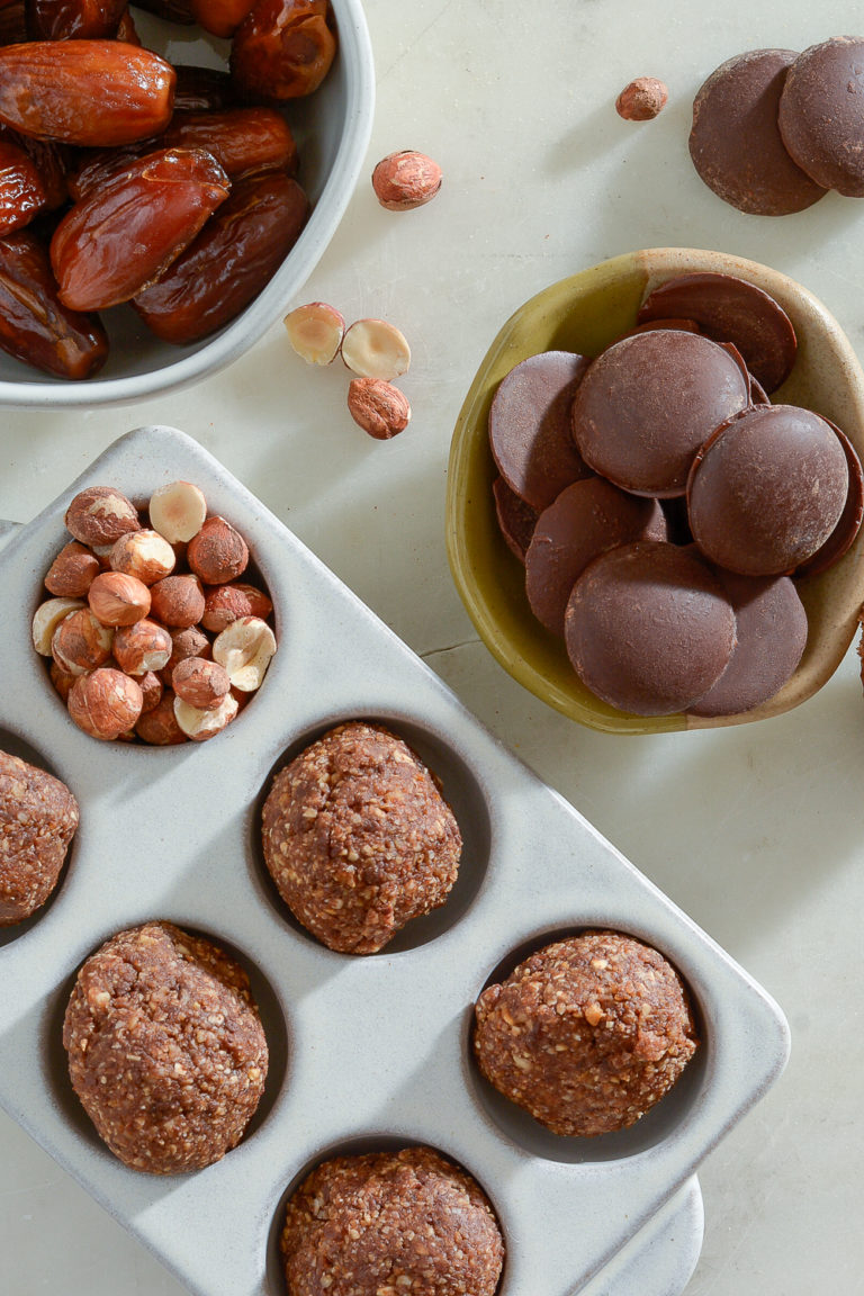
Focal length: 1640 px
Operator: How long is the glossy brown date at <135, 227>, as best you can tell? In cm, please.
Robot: I make the glossy brown date at <135, 227> about 5.2cm.
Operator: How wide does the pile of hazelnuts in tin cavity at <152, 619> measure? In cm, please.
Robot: The pile of hazelnuts in tin cavity at <152, 619>: about 6.3cm.
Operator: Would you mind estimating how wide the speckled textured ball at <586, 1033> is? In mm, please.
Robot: It's about 56mm across.
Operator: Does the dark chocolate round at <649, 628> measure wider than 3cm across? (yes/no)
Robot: Yes.
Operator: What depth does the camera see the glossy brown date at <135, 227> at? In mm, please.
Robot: Estimated at 415mm.
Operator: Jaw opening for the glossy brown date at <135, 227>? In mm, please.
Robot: Around 26mm, I'd say.
